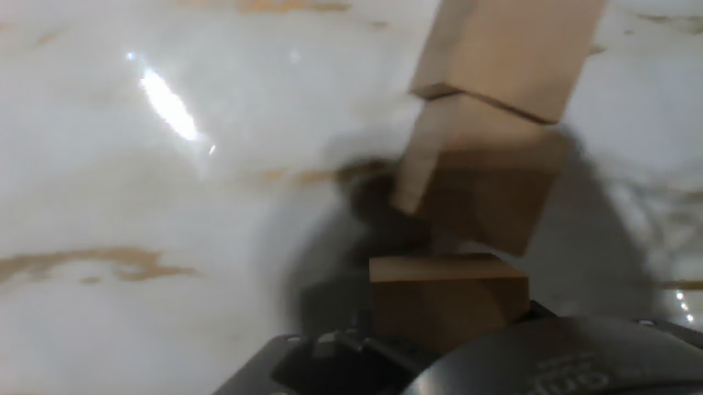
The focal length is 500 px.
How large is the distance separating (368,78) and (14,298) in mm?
215

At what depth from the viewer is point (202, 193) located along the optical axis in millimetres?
262

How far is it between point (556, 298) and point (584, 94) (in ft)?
0.403

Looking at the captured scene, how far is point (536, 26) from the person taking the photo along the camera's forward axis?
8.53 inches

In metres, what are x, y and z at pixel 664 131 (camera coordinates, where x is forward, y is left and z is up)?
(0.302, -0.185, 0.041)

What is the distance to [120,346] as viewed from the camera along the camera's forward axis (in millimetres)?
264

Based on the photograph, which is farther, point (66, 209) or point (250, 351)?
point (250, 351)

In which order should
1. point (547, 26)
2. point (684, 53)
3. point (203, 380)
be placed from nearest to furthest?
1. point (547, 26)
2. point (203, 380)
3. point (684, 53)

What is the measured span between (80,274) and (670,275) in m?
0.345

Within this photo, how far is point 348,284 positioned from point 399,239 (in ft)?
0.126

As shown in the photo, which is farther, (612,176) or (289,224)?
(612,176)

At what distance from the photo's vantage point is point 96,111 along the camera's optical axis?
24.8 cm

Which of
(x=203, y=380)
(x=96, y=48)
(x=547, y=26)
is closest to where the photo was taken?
(x=547, y=26)

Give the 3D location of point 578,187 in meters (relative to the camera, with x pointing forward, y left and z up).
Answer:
(0.298, -0.131, 0.007)

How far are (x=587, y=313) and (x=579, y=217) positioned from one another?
6.1cm

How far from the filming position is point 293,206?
0.271 metres

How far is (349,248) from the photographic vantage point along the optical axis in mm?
279

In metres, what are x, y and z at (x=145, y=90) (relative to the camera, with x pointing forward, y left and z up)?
(0.251, 0.107, 0.055)

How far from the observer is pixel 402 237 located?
283mm

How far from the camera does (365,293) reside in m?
0.284

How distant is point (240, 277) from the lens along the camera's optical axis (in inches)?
10.65

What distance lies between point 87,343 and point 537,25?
0.270 metres

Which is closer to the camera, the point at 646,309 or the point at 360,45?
the point at 360,45
